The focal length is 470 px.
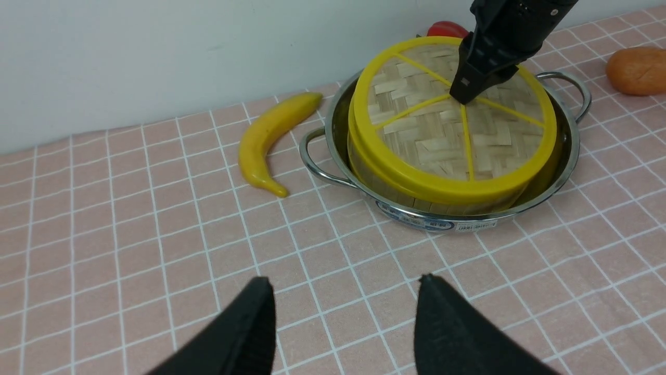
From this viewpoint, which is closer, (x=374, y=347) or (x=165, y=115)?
(x=374, y=347)

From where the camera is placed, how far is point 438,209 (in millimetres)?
481

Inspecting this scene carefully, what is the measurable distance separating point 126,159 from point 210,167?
115mm

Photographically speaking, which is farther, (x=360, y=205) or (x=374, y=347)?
(x=360, y=205)

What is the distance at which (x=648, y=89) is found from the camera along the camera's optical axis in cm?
60.7

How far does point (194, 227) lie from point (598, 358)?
428 mm

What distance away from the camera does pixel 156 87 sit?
2.062 ft

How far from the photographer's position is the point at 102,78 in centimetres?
59.8

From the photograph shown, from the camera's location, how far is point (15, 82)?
0.57m

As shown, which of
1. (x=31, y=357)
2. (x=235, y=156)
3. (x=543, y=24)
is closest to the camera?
(x=543, y=24)

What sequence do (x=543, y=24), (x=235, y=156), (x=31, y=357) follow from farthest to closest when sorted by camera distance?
1. (x=235, y=156)
2. (x=31, y=357)
3. (x=543, y=24)

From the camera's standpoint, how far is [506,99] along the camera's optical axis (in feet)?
1.68

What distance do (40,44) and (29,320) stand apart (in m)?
0.31

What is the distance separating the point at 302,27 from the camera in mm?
622

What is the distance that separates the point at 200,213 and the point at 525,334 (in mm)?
370

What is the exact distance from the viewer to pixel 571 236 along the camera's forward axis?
50.6cm

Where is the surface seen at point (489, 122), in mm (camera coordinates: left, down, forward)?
(-161, -74, 493)

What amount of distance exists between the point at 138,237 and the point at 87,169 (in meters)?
0.14

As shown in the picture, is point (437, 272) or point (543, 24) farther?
point (437, 272)

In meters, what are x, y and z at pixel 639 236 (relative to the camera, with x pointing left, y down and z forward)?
(-0.322, 0.046, 0.501)

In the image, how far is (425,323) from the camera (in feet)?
0.35

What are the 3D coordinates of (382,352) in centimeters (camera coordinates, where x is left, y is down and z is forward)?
(-4.3, 14.8, 43.7)

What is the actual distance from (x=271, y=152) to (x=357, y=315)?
250 mm
